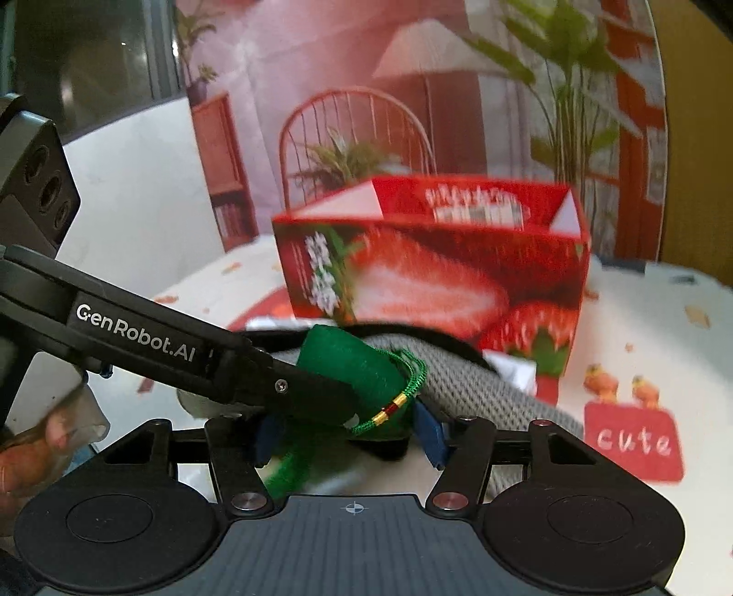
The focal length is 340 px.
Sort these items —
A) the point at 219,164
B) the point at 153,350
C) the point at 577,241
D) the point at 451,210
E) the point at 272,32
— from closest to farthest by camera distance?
the point at 153,350 → the point at 577,241 → the point at 451,210 → the point at 272,32 → the point at 219,164

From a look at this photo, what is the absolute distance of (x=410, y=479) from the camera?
0.21 metres

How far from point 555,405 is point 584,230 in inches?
5.86

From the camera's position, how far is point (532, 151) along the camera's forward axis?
57.0 centimetres

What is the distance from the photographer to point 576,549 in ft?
0.12

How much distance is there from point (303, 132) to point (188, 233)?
2.341ft

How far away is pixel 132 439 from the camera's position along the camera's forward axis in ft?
0.24

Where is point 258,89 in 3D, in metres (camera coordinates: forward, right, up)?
(0.772, -0.254, 0.643)

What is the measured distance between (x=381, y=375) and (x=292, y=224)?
261 millimetres

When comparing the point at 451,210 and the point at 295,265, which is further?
the point at 451,210

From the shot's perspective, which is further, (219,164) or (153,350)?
(219,164)

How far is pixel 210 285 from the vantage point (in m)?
0.60

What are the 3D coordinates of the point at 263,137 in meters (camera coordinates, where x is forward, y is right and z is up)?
(0.857, -0.246, 0.521)

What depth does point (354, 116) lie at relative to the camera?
712 millimetres

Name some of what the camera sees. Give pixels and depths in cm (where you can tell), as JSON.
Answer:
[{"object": "pouch", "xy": [352, 380]}, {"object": "box", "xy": [435, 284], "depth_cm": 30.0}, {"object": "white wall panel", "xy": [137, 206], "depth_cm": 109.4}]

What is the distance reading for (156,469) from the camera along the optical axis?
0.201 feet

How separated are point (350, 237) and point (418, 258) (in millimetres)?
71

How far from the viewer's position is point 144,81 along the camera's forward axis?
1013 mm
